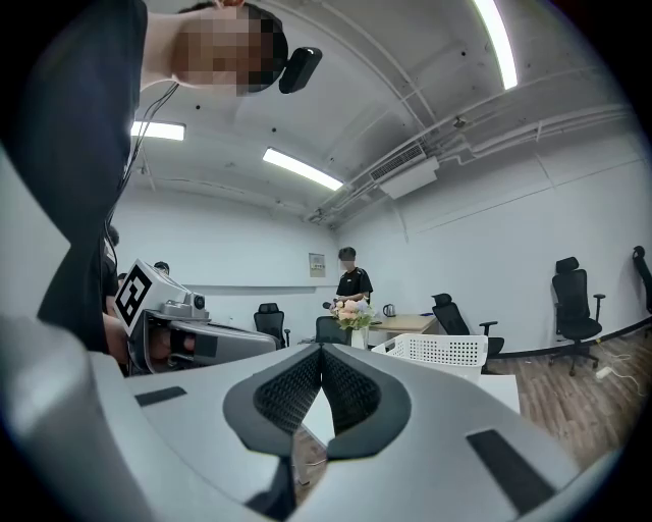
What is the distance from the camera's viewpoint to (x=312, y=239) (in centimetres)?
357.5

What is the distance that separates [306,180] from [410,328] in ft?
9.521

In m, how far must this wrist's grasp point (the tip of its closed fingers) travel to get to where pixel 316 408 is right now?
0.593

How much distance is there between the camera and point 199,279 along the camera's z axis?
6.582 feet

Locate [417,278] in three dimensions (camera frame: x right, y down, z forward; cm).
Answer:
(166.6, 22.5, 245.6)

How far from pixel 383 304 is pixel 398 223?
162.7 cm

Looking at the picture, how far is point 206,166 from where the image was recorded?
1869 mm

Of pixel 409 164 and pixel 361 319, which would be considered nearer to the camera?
pixel 361 319

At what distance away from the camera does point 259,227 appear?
110.47 inches

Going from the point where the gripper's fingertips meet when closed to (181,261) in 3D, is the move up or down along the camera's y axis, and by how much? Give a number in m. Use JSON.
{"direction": "up", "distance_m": 0.124}

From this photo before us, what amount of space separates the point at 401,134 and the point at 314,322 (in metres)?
3.865

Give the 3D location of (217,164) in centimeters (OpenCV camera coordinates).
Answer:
(-168.2, -162.4, 190.7)

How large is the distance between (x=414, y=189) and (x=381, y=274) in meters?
1.745

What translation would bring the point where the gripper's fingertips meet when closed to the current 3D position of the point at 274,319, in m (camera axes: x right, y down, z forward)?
(-0.804, 0.849, 2.342)

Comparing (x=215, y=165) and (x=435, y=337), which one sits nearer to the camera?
(x=435, y=337)

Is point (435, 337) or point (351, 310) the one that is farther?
point (351, 310)

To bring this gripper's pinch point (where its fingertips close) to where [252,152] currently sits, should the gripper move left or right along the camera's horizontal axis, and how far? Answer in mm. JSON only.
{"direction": "left", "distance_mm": 1058}

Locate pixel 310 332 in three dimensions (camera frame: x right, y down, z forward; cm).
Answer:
(-26.7, 142.6, 312.0)

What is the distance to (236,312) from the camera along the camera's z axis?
7.633ft

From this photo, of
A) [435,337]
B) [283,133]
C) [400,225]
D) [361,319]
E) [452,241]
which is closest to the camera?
[435,337]

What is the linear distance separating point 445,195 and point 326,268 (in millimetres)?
2874

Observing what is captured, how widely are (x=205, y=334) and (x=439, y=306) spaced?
233.8 cm

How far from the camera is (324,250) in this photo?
375.0cm

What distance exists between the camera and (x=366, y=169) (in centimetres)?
207.7

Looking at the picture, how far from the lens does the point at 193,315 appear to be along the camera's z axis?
0.436 ft

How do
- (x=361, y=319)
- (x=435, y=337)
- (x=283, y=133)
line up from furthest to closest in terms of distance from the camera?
(x=283, y=133)
(x=361, y=319)
(x=435, y=337)

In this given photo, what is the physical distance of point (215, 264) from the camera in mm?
2206
